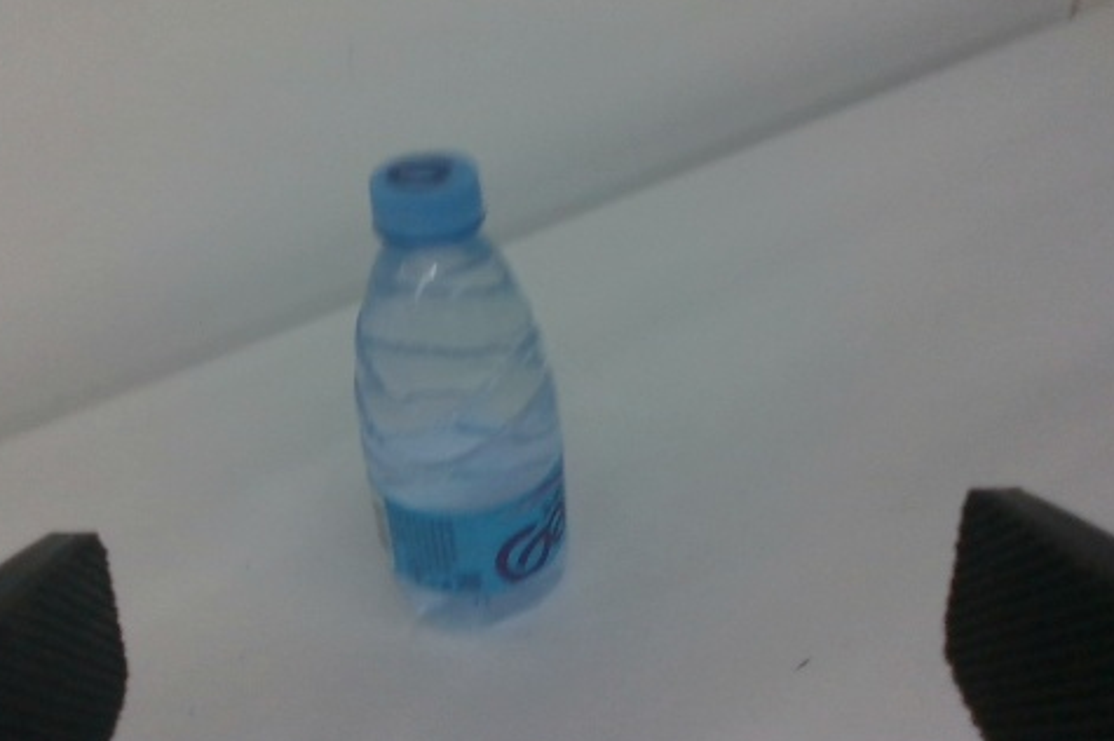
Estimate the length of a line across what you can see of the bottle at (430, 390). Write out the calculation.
Actual size ~ 6.3 cm
Opposite edges: (354, 401), (552, 374)
Size in pixels = sqrt((552 - 354)**2 + (401 - 374)**2) = 200 px
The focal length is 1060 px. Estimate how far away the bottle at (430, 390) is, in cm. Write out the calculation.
Distance from the camera = focal length * actual size / size in pixels = 1060 * 6.3 / 200 = 33.4 cm
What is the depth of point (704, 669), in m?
0.35
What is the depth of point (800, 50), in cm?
70.3
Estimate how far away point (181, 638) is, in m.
0.39
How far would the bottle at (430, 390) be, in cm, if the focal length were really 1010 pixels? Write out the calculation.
Distance from the camera = focal length * actual size / size in pixels = 1010 * 6.3 / 200 = 31.8 cm
